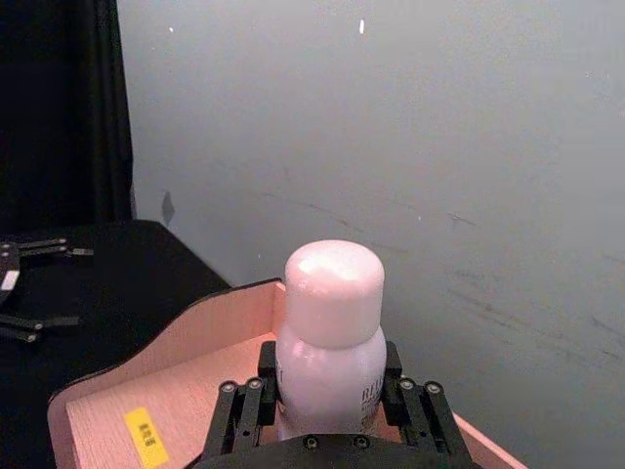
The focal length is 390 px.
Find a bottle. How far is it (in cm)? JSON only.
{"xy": [330, 344], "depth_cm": 12.5}
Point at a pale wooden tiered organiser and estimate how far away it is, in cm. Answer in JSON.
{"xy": [209, 347], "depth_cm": 32.9}
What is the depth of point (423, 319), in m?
0.34
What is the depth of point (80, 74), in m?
0.82
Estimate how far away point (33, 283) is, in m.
0.56
